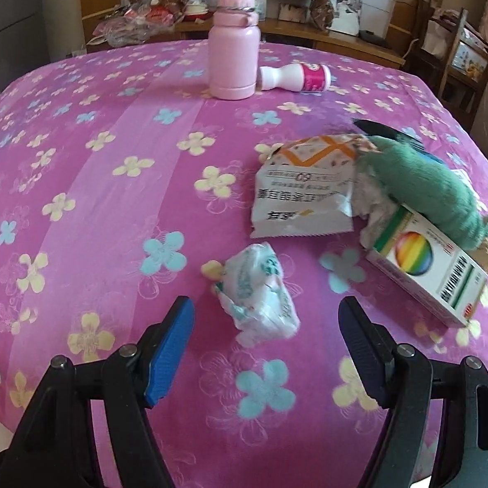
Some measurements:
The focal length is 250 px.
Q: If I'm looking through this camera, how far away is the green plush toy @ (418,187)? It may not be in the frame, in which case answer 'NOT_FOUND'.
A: 6.1 inches
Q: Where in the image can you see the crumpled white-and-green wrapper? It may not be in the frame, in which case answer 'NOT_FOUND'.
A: (261,298)
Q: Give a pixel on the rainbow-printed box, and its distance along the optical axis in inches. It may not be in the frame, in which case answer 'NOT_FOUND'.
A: (426,265), 6.2 inches
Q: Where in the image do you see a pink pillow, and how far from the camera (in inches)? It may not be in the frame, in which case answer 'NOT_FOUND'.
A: NOT_FOUND
